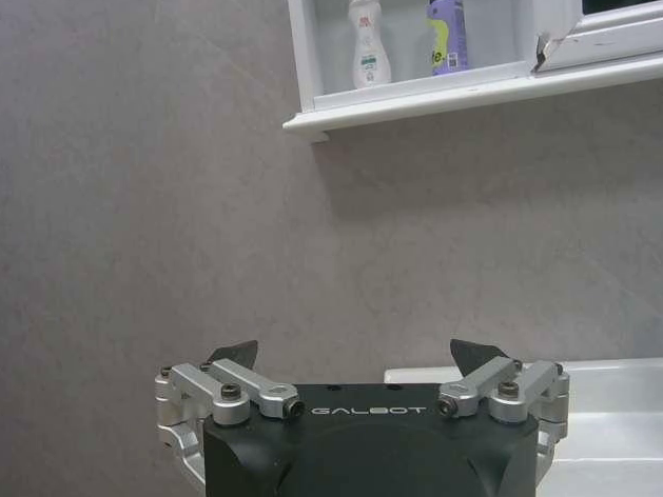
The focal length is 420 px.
[request] What distance separates the spot at (649, 359) from the camera? Tell me briefly.
[reply] Close to 22.5 inches.
[request] Estimate the distance between the camera and the spot at (304, 189). Tell me briefly.
[reply] 25.3 inches, roughly.
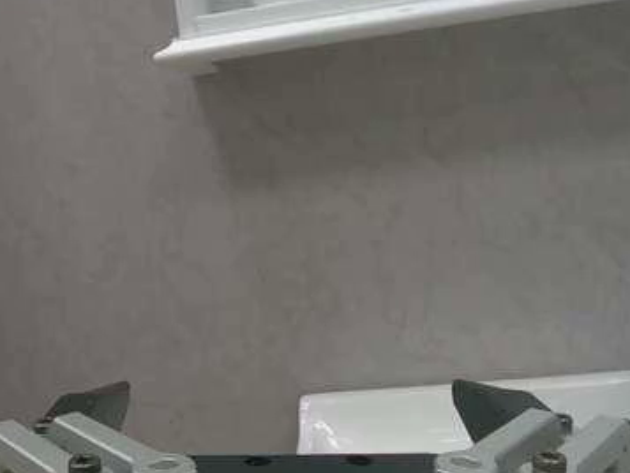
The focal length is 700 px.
[request] What distance separates the spot at (484, 113) from the camera? Tell me briefly.
[reply] Close to 28.3 inches.
[request] Estimate the distance between the camera and the spot at (353, 383). Tell me briefly.
[reply] 30.4 inches, roughly.
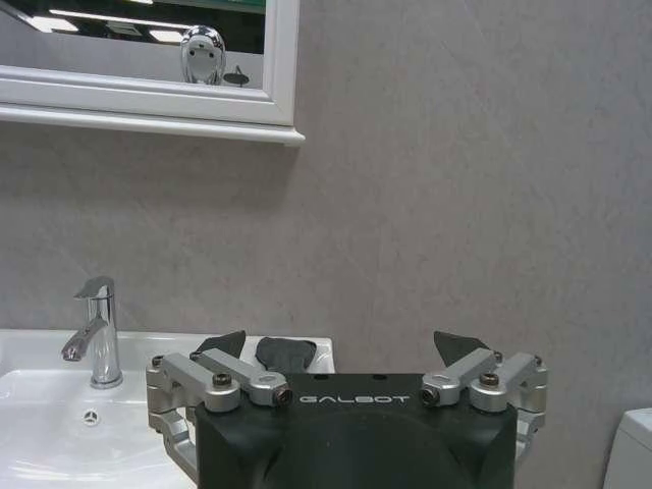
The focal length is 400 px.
[request] What distance separates the spot at (381, 365) from the camera? Tell me briefly.
[reply] Close to 32.4 inches.
[request] Estimate the distance between the camera and the spot at (393, 273). Tell me briefly.
[reply] 30.9 inches, roughly.
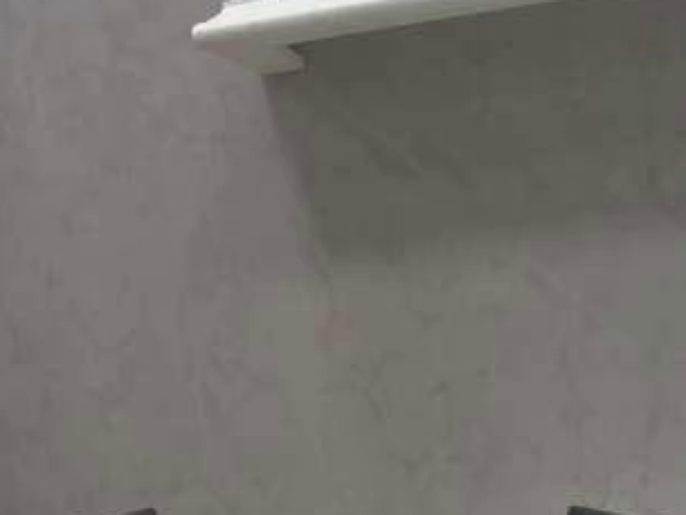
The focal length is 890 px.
[request] What distance separates the spot at (385, 423) from the camera? Tell me briefly.
[reply] Close to 23.3 inches.
[request] Estimate the distance between the camera and the spot at (462, 498). Tell me briefly.
[reply] 23.0 inches, roughly.
